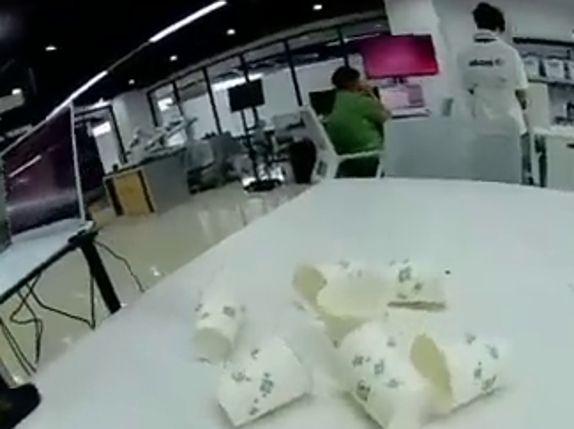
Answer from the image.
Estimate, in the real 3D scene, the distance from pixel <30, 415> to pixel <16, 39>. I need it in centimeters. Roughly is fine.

438 centimeters.

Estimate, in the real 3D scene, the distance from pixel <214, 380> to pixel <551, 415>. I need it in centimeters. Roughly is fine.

36 centimeters.

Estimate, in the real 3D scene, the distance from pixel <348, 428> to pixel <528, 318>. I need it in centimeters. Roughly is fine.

27 centimeters.

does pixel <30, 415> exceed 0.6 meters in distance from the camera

Nope.

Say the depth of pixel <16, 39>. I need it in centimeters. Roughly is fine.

299 centimeters.

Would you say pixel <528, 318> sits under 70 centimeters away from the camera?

Yep.

